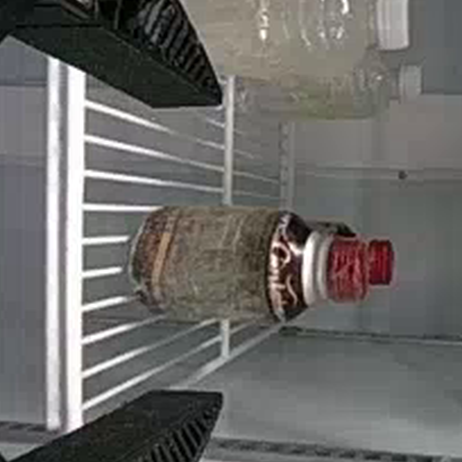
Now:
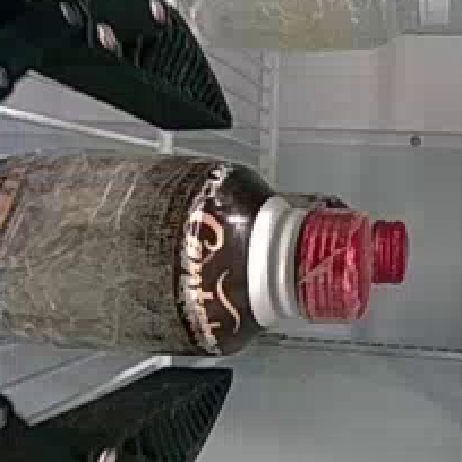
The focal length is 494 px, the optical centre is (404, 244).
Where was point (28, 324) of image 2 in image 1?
[183, 302]
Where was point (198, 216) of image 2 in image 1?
[276, 244]
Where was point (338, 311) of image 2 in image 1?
[350, 294]
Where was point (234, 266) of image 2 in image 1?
[295, 270]
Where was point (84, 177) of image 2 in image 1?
[210, 222]
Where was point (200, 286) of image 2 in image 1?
[278, 281]
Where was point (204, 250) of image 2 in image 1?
[280, 262]
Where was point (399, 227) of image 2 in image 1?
[387, 245]
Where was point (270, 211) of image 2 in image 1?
[313, 240]
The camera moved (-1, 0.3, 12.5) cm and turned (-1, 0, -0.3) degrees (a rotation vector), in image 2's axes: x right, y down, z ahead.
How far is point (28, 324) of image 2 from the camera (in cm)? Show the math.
Same point in image 1: (183, 302)
Lens distortion: too large to triangulate
Estimated depth: about 15.1 cm
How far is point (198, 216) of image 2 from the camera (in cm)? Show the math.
Same point in image 1: (276, 244)
Lens distortion: small
Without the rotation = (276, 244) rotated by (1, 0, 0.3) degrees = (276, 235)
Parallax in x = 276 - 198 = 78 px
Pixels from centre = 276 - 404 = -128 px
Depth = (focal length * move right - pixels from centre * move ahead) / parallax = (494 * (-1) - (-128) * 12.5) / 78 = (-494 - (-1600)) / 78 = 1106 / 78 = 14.2 cm
